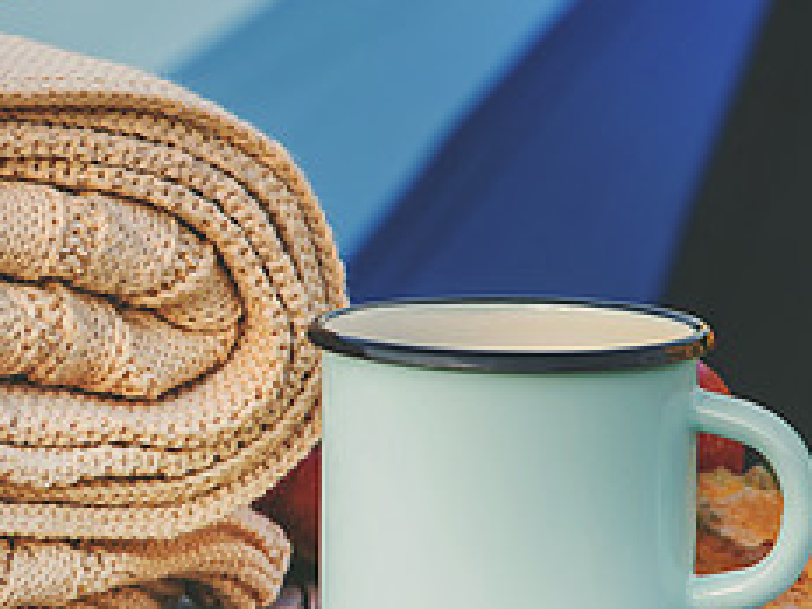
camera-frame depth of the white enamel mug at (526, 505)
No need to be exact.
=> Roughly 62 cm from the viewpoint.
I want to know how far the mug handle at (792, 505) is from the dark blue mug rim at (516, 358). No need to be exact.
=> About 7 cm.
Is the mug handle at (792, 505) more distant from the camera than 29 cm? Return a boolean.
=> True
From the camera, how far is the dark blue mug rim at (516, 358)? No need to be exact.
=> 61 cm or so.
